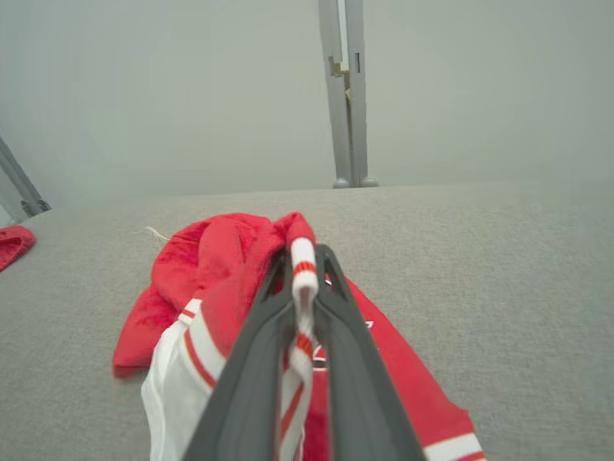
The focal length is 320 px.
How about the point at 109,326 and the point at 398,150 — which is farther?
the point at 398,150

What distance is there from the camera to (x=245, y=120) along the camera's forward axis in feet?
2.32

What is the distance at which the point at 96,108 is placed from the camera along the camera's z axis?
0.75m

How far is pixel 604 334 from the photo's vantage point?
0.716ft

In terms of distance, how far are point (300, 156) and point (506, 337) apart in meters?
0.59

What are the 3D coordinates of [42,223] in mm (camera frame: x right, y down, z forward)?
(-454, -13, 513)

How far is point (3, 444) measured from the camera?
0.22 metres

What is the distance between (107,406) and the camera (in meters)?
0.23

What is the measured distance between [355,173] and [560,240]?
0.48 metres

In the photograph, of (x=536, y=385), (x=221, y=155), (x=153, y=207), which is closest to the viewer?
(x=536, y=385)

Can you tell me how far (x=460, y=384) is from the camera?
20.5 cm

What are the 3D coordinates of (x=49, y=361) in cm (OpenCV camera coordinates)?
(-23.0, 11.7, 26.6)

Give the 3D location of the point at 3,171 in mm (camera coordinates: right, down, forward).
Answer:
(-891, -173, 861)

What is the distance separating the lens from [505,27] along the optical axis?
53.0 cm

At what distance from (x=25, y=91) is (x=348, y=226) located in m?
0.94

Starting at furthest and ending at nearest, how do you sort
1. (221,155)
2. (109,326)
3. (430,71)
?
(221,155) > (430,71) > (109,326)

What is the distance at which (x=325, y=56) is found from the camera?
606 mm

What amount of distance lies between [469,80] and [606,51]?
0.21 meters

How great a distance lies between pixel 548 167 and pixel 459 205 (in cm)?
42.4

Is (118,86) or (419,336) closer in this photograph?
(419,336)

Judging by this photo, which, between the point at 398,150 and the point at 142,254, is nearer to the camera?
the point at 142,254

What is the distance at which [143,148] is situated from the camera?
2.607 feet

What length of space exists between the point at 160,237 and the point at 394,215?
29.4cm
